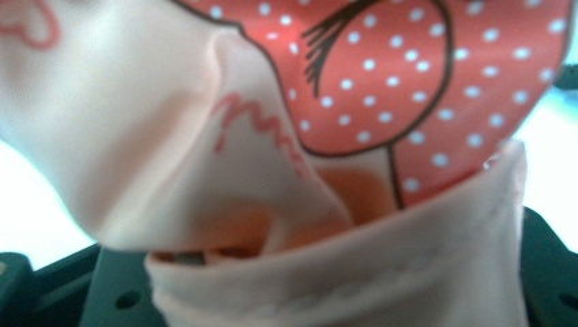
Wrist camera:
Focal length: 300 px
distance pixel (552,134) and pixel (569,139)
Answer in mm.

The distance is about 13 mm.

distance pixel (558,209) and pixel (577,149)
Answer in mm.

The distance is about 51 mm.

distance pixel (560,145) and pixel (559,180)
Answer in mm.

The distance is about 29 mm.

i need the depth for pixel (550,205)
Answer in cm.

About 22.0 cm.

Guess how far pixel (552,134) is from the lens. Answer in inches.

That's 9.1 in.

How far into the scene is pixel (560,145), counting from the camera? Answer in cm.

I'd estimate 22.9 cm.

